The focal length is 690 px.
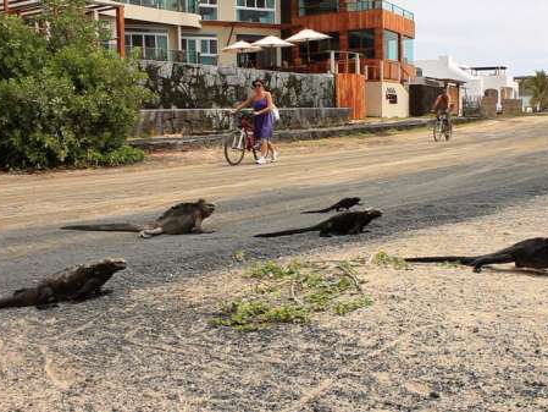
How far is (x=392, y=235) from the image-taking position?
690 centimetres

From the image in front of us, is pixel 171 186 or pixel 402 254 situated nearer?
pixel 402 254

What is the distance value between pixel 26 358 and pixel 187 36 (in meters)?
35.6

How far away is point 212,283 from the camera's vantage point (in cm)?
506

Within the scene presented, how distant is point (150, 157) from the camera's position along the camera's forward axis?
18.0 meters

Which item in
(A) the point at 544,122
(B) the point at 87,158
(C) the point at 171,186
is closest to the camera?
(C) the point at 171,186

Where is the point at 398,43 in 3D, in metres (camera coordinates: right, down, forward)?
(7.81, -10.19, 43.06)

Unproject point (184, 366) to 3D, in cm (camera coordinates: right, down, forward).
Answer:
(-44, 79, 343)

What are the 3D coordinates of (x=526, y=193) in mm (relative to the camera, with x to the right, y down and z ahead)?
(3596, -174, 9713)

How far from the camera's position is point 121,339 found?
12.7ft

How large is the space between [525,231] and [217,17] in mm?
34461

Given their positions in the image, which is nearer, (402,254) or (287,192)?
(402,254)

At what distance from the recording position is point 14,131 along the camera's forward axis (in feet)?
48.3

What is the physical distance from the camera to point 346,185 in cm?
1119

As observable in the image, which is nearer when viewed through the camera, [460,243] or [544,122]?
[460,243]

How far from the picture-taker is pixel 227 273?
5.35m

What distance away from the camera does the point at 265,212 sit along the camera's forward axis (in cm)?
859

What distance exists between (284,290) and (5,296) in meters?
1.89

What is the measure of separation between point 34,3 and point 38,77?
6.86 m

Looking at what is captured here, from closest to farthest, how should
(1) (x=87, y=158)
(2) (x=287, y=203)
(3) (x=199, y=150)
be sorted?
1. (2) (x=287, y=203)
2. (1) (x=87, y=158)
3. (3) (x=199, y=150)

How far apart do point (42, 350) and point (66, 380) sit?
1.75ft

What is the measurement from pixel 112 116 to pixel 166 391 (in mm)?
13554

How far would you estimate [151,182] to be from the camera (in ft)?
40.4
